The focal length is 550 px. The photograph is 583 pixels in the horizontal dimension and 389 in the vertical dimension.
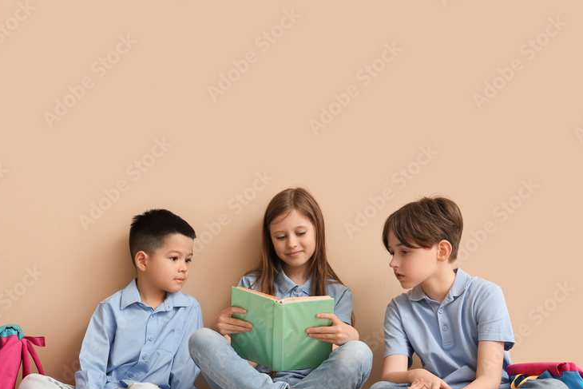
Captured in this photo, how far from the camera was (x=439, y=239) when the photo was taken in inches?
70.5

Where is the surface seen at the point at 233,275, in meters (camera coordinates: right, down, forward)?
(-0.22, 0.32, 2.13)

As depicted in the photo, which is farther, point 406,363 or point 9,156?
point 9,156

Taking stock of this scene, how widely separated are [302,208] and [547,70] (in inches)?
43.8

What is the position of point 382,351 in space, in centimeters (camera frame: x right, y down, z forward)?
(34, 59, 205)

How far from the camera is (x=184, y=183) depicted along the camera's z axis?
2.16m

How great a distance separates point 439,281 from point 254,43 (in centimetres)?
115

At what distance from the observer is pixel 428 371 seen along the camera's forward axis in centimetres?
170

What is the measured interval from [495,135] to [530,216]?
340mm

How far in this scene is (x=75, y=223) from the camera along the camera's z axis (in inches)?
84.7

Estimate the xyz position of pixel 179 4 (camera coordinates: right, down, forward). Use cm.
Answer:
(-44, -74, 221)

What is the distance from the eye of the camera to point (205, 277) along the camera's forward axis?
6.99 ft

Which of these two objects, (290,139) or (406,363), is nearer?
(406,363)

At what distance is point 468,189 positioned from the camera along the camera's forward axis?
7.00 ft

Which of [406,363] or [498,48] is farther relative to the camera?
[498,48]

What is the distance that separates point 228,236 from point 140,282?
368 mm

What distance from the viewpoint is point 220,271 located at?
2.13 meters

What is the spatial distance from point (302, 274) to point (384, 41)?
0.96 meters

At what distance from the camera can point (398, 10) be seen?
219 centimetres

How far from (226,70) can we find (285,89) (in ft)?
0.80

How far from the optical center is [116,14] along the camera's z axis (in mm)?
2209
